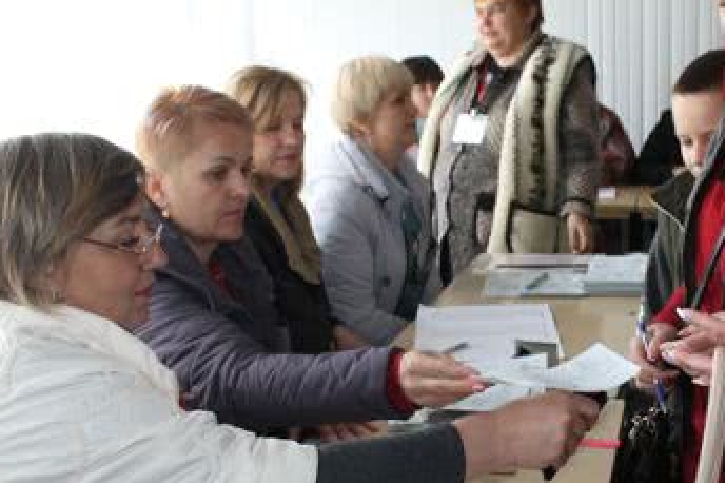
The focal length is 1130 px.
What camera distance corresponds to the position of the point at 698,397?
1955mm

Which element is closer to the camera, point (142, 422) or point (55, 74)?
point (142, 422)

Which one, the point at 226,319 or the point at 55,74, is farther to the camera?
the point at 55,74

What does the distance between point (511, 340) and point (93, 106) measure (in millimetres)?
1445

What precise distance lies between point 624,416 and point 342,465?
0.93 m

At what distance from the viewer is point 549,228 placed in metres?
4.35

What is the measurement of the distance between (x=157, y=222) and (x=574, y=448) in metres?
0.95

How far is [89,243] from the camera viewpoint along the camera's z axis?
62.2 inches

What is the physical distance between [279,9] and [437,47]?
3.15 feet

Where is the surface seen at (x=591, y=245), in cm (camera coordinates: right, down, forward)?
(88, 1, 429)

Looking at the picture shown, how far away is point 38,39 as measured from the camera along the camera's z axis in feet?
10.1

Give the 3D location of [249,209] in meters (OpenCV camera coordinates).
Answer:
(-0.27, -0.08, 2.84)

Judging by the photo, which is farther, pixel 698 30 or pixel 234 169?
pixel 698 30

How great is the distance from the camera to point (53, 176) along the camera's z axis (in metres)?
1.58

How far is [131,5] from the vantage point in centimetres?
359

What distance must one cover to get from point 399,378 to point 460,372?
118 mm

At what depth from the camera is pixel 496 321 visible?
9.41 feet

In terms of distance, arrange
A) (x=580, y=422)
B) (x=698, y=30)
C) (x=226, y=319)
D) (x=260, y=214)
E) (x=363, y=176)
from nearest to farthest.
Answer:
(x=580, y=422)
(x=226, y=319)
(x=260, y=214)
(x=363, y=176)
(x=698, y=30)

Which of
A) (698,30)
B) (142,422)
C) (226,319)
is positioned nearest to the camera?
(142,422)

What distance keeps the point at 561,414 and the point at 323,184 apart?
1.80 metres

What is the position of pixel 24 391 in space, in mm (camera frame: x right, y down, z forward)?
(-406, 183, 1415)

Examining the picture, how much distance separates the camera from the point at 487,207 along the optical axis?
4478mm

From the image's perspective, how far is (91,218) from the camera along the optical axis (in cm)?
158
